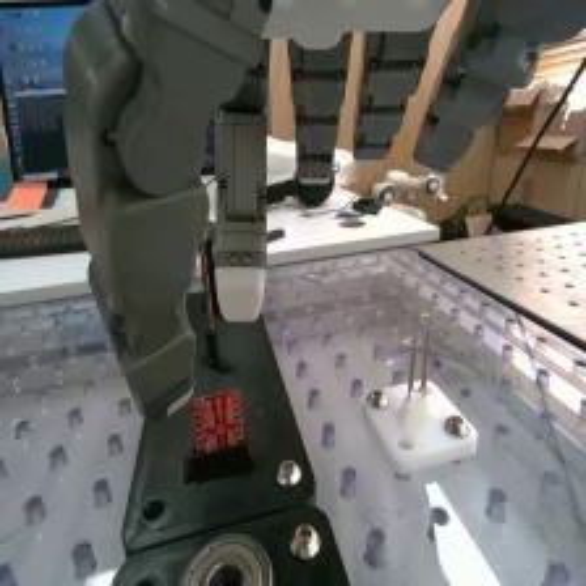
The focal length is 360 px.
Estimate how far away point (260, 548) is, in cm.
9.3
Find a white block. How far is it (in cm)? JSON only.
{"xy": [422, 430], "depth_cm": 15.1}
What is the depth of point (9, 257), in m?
0.710
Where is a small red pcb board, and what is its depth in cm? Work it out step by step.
Pixel: (218, 419)
Endpoints: (195, 424), (242, 420)
Size in the image = √((242 - 195)² + (424 - 420)²) = 47 px
Physical size ≈ 1.8 cm
Depth = focal length · physical size / size in the image = 360 · 1.8 / 47 = 13.8 cm
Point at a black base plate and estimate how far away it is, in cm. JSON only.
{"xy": [163, 477], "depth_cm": 13.6}
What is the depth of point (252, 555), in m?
0.091
